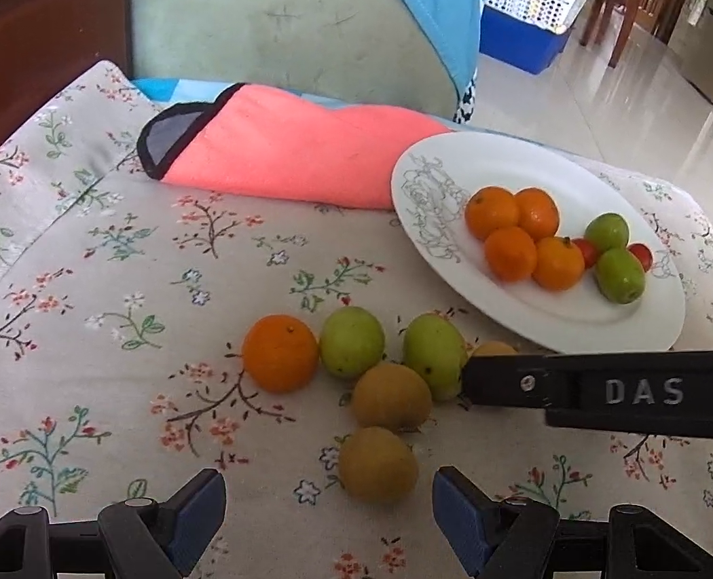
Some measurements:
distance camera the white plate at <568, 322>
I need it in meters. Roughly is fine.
0.25 meters

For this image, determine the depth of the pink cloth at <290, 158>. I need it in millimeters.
300 millimeters

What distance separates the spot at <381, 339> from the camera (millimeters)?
209 millimeters

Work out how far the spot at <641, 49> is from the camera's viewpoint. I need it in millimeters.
2829 millimeters

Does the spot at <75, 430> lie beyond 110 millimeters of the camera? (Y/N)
Y

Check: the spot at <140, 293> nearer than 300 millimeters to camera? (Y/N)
Y

